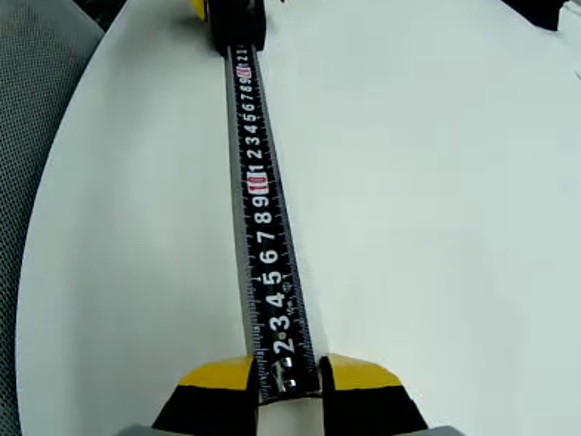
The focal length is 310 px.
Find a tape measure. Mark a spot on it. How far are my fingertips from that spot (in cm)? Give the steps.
Where the fingertips would meet: at (290, 354), depth ≈ 12.5 cm
Tape measure: at (274, 306), depth ≈ 12.9 cm
Forward = object depth - fingertip depth = 12.9 - 12.5 = 0.4 cm
Right of the fingertips ≈ -0.7 cm
Down from the fingertips ≈ -2.1 cm
Straight-line distance = √(forward² + right² + down²) = √(0.4² + (-0.7)² + (-2.1)²) = 2.2 cm
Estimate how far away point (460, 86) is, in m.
0.210
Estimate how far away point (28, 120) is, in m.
0.207
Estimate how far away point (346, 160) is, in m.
0.176
